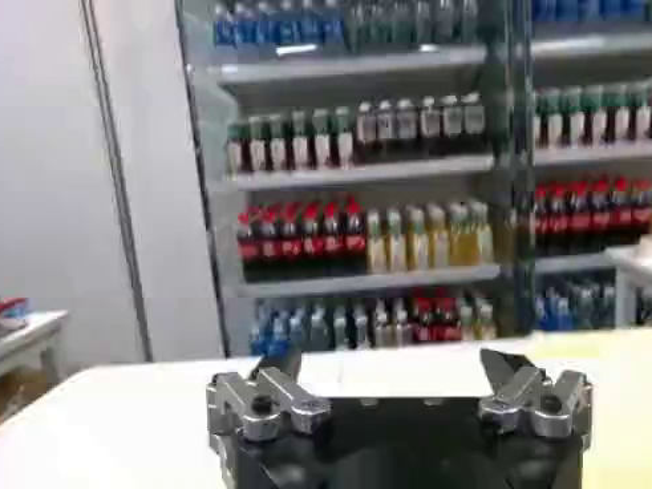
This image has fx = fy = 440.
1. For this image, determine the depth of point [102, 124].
6.7 feet
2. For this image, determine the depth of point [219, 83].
4.8 feet
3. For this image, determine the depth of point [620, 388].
1.7 feet
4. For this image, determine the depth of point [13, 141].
6.9 feet
